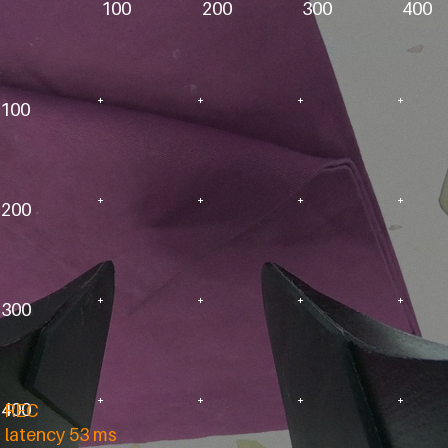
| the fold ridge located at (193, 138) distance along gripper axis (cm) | 4.5 |
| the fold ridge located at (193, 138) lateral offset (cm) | right 0.2 |
